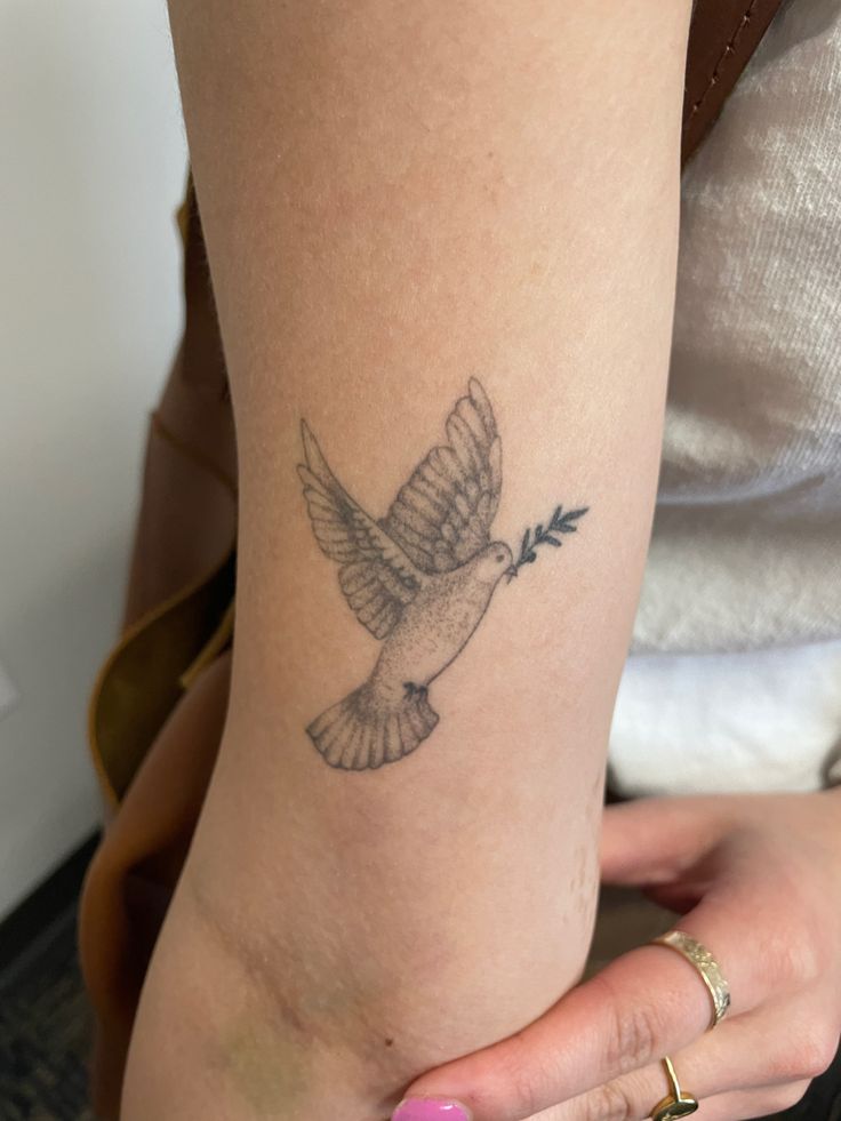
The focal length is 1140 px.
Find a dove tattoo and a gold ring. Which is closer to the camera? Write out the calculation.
Dove tattoo: at (411, 581), depth ≈ 20.6 cm
Gold ring: at (702, 968), depth ≈ 24.5 cm
Compare the depths: 20.6 < 24.5
Closer to the camera: dove tattoo
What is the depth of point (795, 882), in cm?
26.6
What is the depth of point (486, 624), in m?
0.206
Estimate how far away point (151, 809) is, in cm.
27.7
